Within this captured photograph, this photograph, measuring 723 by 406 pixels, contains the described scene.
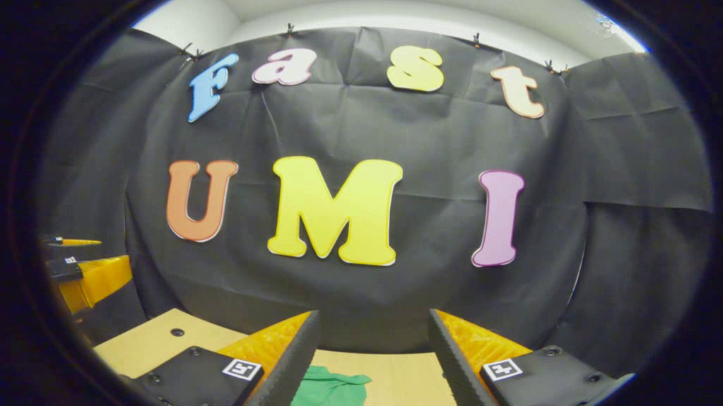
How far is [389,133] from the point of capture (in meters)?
0.612

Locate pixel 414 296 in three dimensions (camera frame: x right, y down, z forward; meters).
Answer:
(0.139, 0.282, 0.542)

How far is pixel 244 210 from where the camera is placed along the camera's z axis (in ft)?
1.890

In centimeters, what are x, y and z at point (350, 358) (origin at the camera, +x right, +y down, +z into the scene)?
(-4.0, 52.0, 52.3)

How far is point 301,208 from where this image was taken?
578 millimetres

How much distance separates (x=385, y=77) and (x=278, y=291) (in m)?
0.822

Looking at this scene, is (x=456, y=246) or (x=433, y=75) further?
(x=433, y=75)

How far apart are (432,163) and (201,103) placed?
0.843 metres

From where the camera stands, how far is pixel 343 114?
0.627 meters

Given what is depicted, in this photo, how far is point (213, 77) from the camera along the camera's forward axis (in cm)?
61.4

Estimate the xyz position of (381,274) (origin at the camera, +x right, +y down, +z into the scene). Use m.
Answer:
(0.051, 0.206, 0.551)

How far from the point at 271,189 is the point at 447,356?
59.6 centimetres

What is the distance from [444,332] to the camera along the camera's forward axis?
0.098 meters

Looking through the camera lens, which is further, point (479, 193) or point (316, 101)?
point (316, 101)

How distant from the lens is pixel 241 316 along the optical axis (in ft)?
1.802

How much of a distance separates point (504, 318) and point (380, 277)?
453mm

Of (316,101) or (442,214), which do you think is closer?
(442,214)

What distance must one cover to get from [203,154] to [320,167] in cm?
39.4

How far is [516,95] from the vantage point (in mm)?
620

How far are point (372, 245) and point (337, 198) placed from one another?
16.0 cm

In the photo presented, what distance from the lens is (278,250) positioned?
568 millimetres
